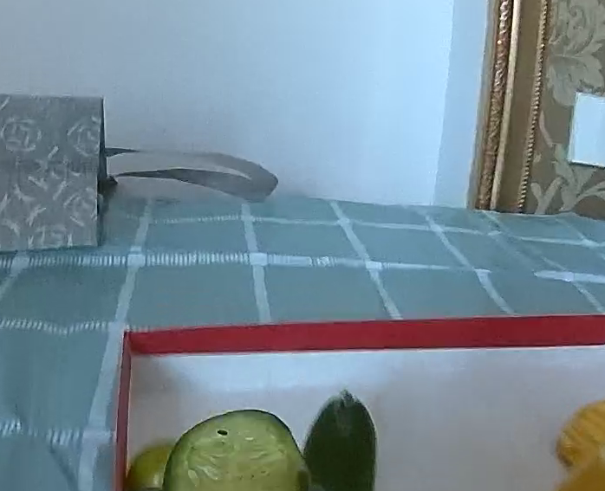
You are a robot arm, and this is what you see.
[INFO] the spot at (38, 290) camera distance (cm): 42.0
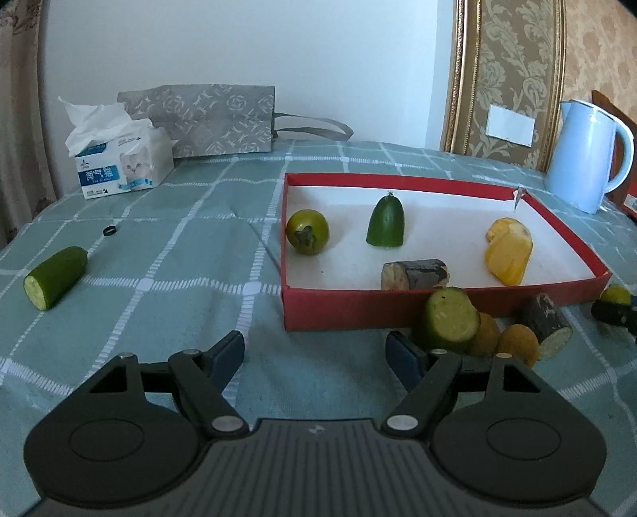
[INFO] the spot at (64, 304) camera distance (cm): 17.6
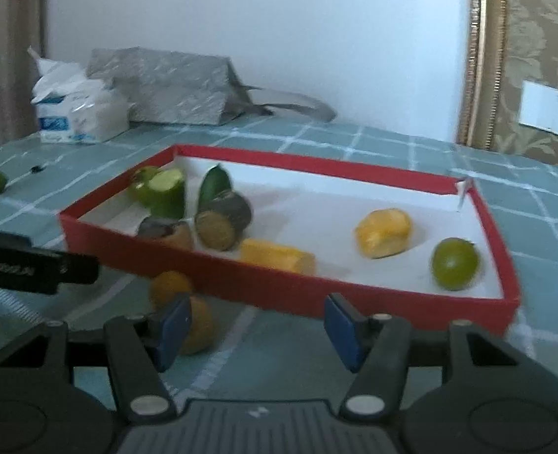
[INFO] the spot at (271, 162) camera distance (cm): 38.0
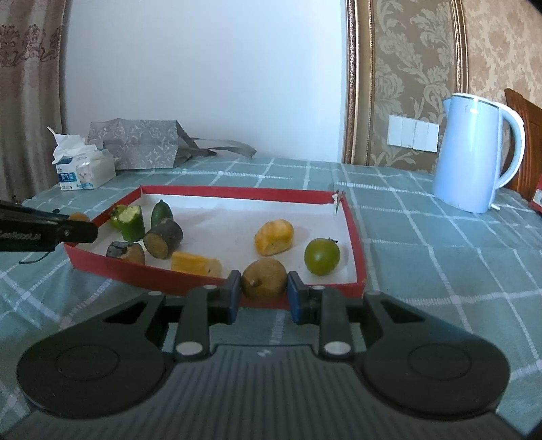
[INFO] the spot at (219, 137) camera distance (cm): 83.8
